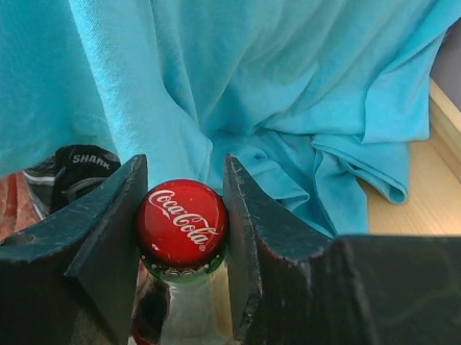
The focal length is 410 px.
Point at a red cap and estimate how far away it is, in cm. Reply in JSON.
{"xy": [183, 216], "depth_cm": 11.8}
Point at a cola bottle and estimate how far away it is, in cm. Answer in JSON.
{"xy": [173, 253], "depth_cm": 11.2}
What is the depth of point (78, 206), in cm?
9.6
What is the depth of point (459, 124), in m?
0.406
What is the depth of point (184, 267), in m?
0.112
